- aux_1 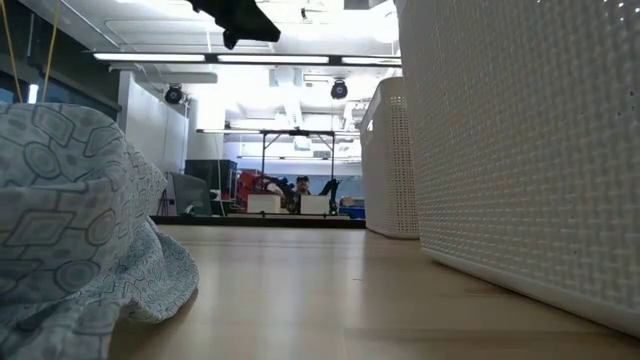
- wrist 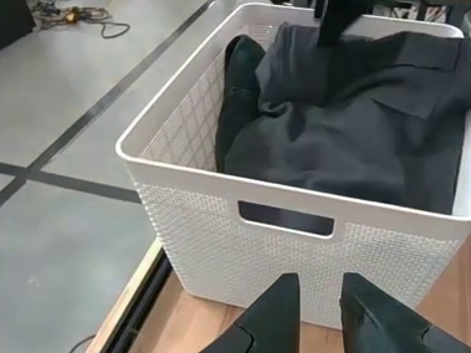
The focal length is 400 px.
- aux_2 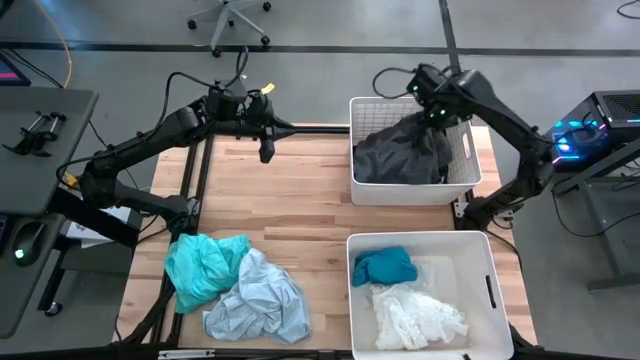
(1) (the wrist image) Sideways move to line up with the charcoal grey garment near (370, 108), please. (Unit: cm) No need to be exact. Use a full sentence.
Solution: Measured sideways from the fingers, the position of the charcoal grey garment near (370, 108) is 9cm to the right.
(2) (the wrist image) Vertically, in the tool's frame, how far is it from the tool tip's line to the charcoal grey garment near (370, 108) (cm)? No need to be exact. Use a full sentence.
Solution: Looking through the wrist camera, the vertical separation between the gripper's forward line and the charcoal grey garment near (370, 108) is 2cm up.
